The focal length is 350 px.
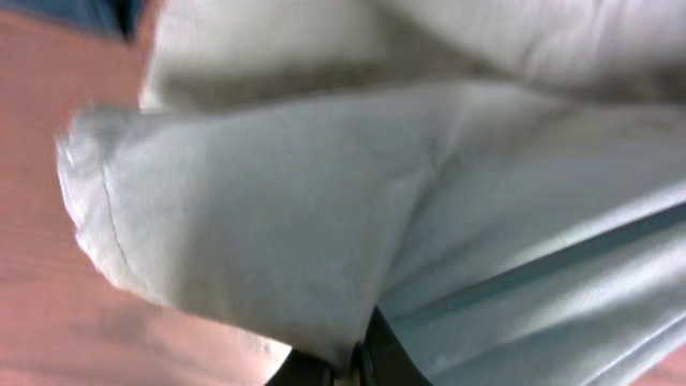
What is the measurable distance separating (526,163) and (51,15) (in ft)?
1.130

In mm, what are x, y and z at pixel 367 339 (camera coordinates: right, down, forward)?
(4, 30, 71)

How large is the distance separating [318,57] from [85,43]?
0.567 feet

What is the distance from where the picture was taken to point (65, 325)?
25.4 centimetres

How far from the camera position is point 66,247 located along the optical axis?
0.828ft

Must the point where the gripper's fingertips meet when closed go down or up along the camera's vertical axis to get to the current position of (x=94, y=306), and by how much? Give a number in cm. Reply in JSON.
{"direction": "down", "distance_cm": 4.9}

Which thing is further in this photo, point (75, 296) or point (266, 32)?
point (75, 296)

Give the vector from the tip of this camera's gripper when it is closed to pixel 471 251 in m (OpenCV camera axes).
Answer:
(0.076, 0.001, 0.114)

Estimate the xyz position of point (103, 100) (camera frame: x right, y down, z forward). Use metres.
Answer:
(-0.176, -0.068, 0.250)

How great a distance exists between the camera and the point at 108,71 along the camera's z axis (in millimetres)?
249

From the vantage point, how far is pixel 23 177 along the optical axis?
0.250 meters

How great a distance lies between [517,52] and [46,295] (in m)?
0.382

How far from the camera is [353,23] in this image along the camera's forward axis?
0.739 ft

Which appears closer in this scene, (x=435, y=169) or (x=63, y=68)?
(x=435, y=169)

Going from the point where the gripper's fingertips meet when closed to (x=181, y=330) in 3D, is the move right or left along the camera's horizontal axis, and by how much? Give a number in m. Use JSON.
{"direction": "left", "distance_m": 0.122}

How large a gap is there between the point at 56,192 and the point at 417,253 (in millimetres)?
260

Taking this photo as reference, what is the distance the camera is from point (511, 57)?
0.242 meters

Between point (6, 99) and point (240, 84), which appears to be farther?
point (6, 99)

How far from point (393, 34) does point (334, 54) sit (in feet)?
0.134

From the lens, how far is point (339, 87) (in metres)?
0.233

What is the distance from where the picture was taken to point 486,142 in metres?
0.223

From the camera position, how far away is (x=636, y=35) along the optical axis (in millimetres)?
254

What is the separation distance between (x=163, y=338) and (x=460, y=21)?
312 millimetres

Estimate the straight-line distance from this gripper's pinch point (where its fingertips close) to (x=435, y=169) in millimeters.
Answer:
143

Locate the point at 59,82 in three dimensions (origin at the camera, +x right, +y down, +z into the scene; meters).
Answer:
(-0.207, -0.081, 0.249)
